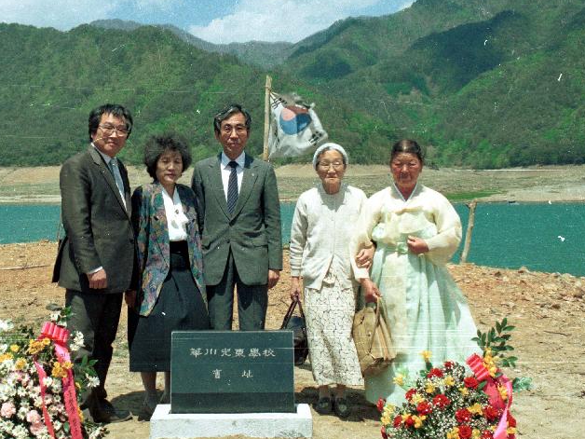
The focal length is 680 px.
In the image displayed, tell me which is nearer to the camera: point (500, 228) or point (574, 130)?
point (500, 228)

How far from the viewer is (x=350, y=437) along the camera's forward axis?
12.9 ft

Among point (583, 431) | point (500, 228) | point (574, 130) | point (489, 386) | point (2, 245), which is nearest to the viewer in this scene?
point (489, 386)

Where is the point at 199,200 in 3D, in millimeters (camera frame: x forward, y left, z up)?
(4135, 564, 114)

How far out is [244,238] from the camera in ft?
13.3

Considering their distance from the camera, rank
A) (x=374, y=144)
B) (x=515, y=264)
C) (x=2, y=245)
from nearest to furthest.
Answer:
(x=2, y=245) < (x=515, y=264) < (x=374, y=144)

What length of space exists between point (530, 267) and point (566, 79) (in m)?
57.1

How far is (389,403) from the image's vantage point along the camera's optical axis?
3937mm

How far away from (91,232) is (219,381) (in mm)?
1094

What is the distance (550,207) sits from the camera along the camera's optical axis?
6573cm

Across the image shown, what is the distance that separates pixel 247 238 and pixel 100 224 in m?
0.86

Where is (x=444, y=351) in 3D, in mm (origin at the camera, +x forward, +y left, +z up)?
(4078, -894, -779)

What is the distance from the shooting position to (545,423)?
4.46 meters

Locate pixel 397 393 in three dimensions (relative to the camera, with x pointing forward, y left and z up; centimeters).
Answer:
(410, -62, -104)

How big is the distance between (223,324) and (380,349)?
0.94 metres

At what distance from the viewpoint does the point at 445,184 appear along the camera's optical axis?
54697mm

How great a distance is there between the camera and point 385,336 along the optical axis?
4.03 m

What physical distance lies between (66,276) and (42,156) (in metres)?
62.2

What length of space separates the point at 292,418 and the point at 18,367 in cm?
149

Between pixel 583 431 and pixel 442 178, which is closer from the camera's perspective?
pixel 583 431

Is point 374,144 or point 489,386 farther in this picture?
point 374,144

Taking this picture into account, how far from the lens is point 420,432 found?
344 cm

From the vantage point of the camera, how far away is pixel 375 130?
204 feet
